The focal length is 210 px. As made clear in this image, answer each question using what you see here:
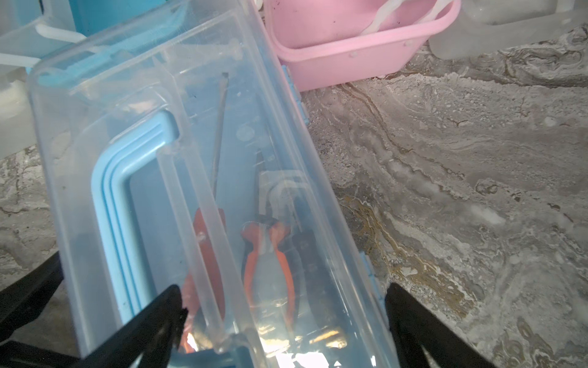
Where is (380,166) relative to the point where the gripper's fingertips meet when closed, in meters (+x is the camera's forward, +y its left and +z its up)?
(0.123, -0.100, 0.065)

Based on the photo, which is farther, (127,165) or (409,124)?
(409,124)

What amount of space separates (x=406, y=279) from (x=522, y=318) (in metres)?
0.107

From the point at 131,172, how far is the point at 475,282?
29.8 centimetres

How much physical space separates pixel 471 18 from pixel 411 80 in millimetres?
98

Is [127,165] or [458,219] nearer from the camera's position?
[127,165]

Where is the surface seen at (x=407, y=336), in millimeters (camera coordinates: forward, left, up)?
(82, -49, -58)

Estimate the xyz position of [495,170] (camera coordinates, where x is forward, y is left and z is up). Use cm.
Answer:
(20.9, -21.3, 1.0)

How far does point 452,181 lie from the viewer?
211mm

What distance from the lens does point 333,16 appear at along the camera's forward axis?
0.243 meters

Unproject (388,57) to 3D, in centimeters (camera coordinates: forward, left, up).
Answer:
(19.9, -9.9, 11.1)

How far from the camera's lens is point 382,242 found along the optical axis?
21.0cm

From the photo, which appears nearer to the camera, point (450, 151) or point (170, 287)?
point (170, 287)

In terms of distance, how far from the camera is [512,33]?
0.744ft

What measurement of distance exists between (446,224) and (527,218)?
0.076 m

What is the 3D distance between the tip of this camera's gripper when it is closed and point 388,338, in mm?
78

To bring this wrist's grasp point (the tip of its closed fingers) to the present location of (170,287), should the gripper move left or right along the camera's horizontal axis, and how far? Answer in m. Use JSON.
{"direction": "left", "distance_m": 0.051}

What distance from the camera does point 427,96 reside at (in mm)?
223

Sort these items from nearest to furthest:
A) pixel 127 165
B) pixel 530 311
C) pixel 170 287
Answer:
pixel 170 287 → pixel 127 165 → pixel 530 311

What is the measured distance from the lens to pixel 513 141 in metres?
0.211

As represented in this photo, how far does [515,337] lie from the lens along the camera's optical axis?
0.192 metres

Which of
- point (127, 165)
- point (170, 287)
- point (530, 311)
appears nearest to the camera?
point (170, 287)

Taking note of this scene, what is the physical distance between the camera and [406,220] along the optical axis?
210mm

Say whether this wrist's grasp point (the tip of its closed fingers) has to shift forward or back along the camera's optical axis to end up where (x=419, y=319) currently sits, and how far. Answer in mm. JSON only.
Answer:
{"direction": "back", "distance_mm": 22}

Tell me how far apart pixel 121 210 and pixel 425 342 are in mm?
145

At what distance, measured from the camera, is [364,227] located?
213 millimetres

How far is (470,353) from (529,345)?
0.775ft
